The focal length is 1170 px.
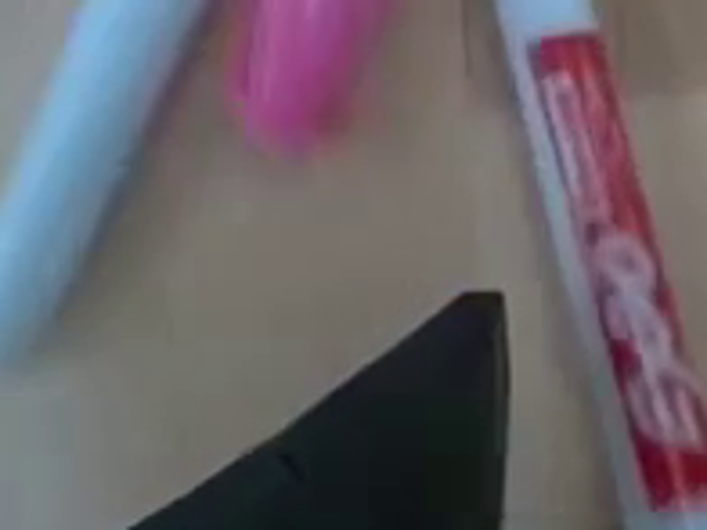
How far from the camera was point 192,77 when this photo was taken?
0.138m

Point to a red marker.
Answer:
[625, 340]

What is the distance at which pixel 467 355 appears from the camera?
0.302 feet

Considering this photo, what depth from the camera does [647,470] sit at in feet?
0.368

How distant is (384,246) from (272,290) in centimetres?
1.3

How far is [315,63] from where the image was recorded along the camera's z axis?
0.415 ft

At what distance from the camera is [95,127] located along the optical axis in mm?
133

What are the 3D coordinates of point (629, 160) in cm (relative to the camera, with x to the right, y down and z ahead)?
(2.8, -1.1, 11.8)

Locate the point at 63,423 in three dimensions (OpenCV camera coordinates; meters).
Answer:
(-0.030, 0.017, 0.138)

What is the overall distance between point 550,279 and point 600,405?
0.015 metres

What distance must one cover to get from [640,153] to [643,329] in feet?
0.068

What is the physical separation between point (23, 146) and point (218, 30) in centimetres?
2.4

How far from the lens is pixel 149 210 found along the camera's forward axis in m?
0.138

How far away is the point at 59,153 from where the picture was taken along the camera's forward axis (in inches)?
5.25

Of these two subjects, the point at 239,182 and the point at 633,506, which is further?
the point at 239,182

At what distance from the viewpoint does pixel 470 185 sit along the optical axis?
12.8 cm
